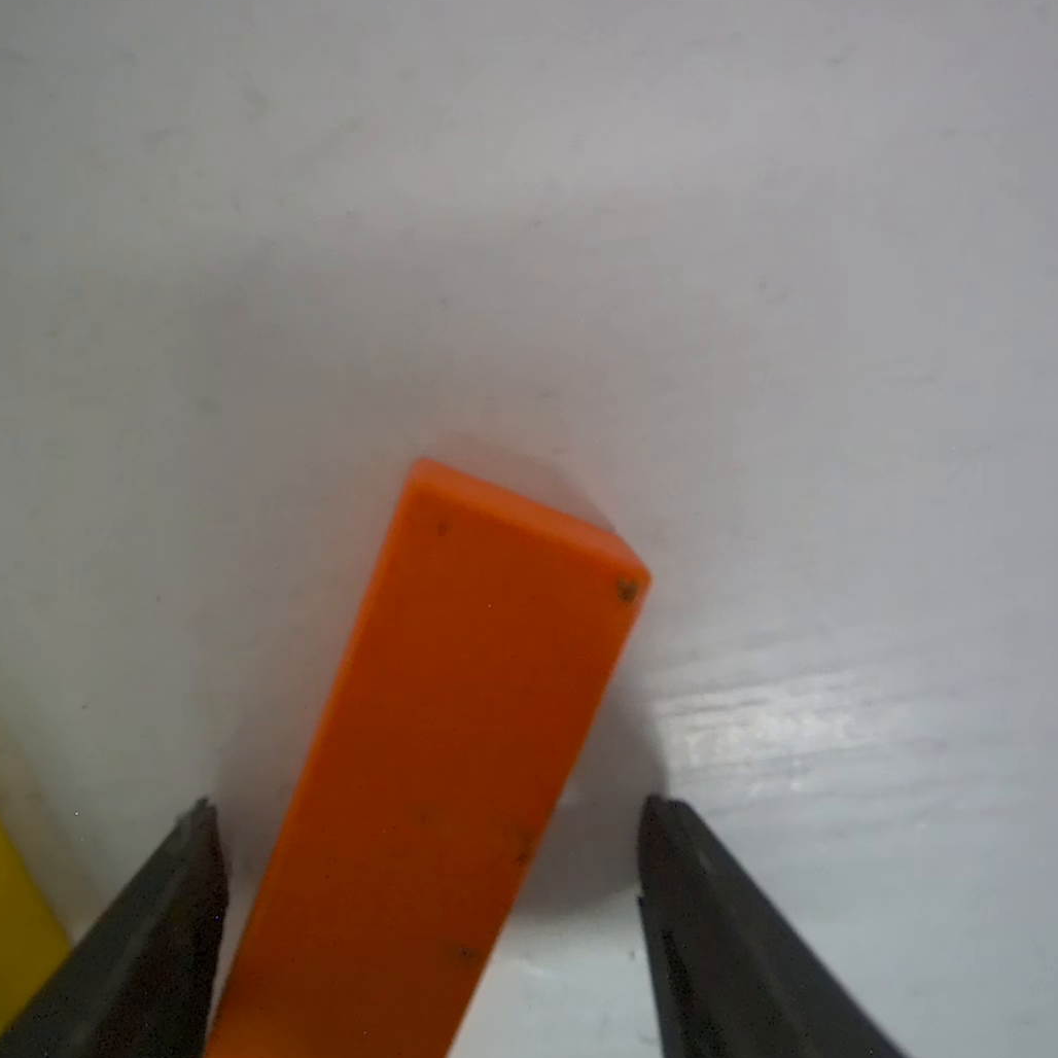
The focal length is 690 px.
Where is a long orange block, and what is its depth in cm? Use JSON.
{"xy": [503, 601], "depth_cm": 7.0}
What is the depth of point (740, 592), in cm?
8.7
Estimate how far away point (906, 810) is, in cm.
9.1
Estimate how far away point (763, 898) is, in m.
0.07
